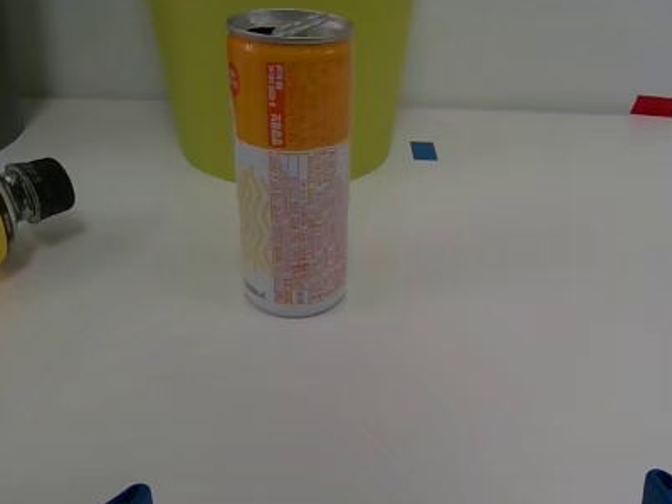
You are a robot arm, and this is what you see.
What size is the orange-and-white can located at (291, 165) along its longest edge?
Around 0.139m, longest side.
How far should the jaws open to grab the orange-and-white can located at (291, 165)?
That'd be about 0.049m.
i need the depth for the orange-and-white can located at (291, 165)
0.277m from the camera.
